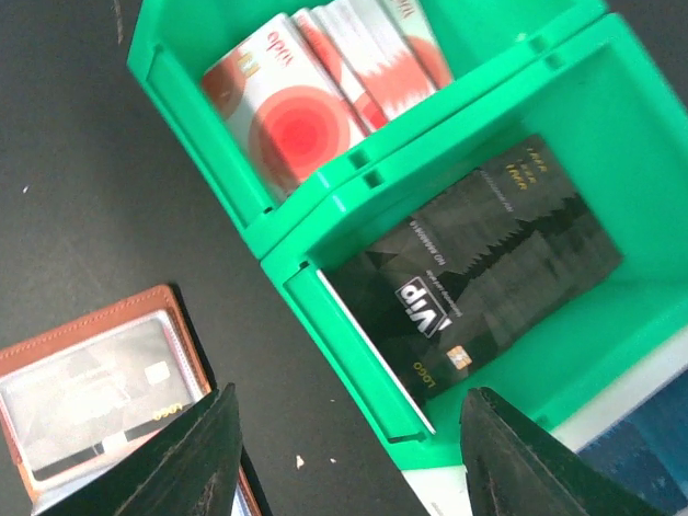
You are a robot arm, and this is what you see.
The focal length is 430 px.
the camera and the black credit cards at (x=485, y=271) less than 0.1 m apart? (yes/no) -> No
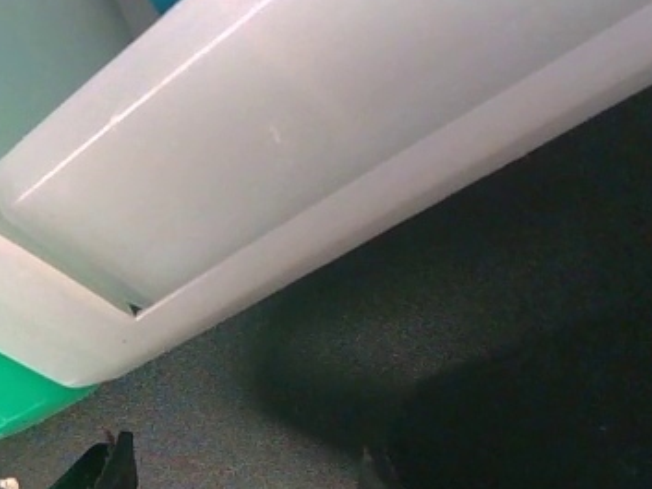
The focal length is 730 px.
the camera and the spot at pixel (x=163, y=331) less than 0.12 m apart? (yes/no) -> Yes
